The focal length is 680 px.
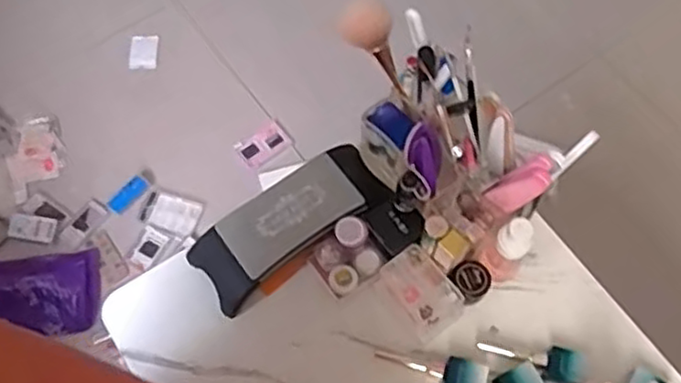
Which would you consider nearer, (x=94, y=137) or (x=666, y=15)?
(x=94, y=137)

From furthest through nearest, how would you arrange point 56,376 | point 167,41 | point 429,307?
point 167,41
point 429,307
point 56,376

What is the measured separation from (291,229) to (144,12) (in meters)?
1.314

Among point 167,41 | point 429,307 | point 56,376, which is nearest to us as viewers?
point 56,376

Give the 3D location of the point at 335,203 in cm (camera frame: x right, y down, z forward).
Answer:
(-0.5, 1.2, 68.0)

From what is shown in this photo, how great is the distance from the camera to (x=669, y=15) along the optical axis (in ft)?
6.065

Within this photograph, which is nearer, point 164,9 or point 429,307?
point 429,307

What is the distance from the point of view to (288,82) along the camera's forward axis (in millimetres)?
1605

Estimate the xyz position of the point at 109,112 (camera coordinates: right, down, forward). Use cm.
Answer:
(-55.4, -19.0, 162.3)

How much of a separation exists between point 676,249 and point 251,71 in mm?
1135

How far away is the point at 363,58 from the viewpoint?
5.077 ft

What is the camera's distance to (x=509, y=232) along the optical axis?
63.0cm

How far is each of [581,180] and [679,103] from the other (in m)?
0.314

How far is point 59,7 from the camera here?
70.06 inches

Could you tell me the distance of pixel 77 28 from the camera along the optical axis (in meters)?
1.748

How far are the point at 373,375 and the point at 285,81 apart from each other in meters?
1.050

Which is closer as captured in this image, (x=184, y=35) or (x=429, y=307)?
(x=429, y=307)

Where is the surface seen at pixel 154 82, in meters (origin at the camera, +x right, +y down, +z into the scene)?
(-0.457, -0.266, 1.662)

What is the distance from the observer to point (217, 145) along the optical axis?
1603 mm

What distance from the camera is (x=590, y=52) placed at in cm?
187.0

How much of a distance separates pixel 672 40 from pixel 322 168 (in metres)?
1.508

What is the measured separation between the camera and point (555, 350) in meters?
0.661

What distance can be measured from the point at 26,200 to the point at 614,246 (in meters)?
1.444
